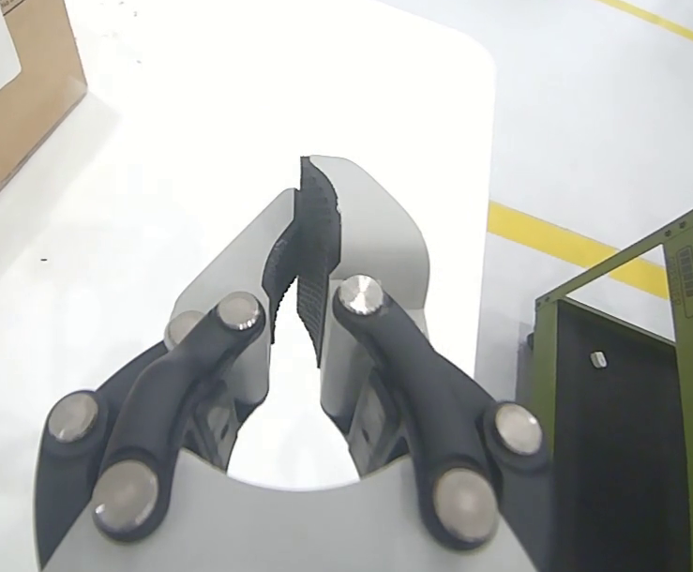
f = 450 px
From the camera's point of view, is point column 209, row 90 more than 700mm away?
no

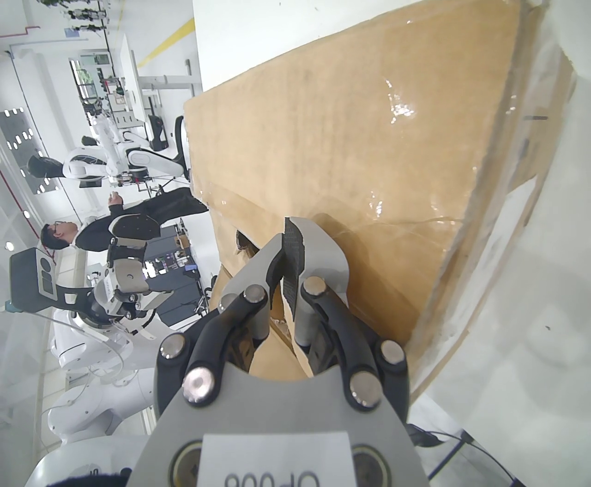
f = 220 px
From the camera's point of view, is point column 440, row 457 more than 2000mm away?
no

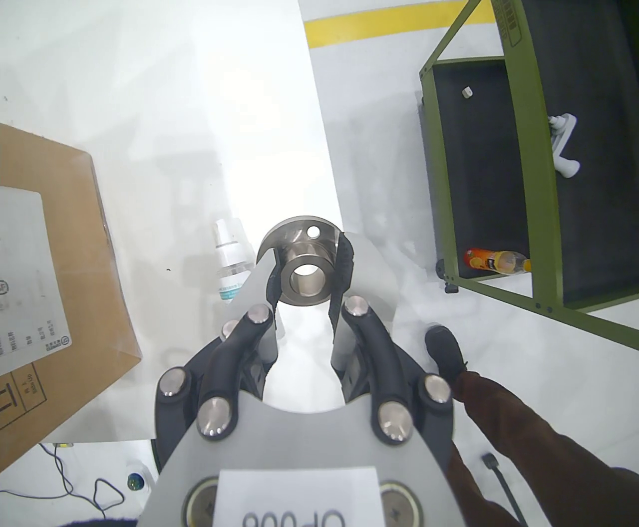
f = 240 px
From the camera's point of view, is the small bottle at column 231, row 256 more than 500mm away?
no

